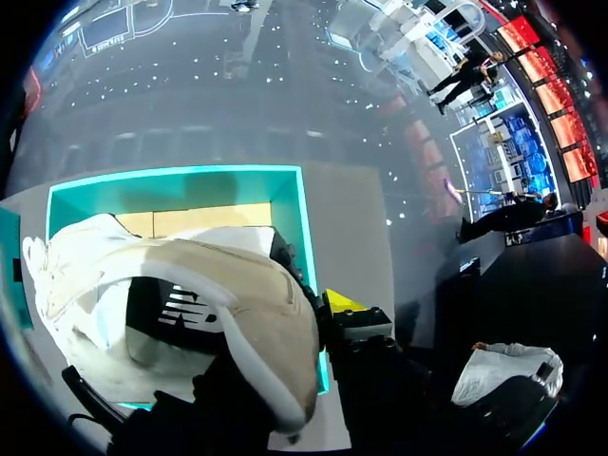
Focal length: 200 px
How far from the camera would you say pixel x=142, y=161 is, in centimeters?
Close to 27.4cm.

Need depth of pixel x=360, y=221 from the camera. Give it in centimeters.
43.8cm or so.

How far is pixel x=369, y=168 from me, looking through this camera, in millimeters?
Estimated at 479mm.

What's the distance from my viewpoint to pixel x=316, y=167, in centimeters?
I'd say 41.6cm.

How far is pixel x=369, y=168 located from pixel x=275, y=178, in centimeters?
Close to 31.0cm.

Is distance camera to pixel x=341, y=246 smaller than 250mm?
No.

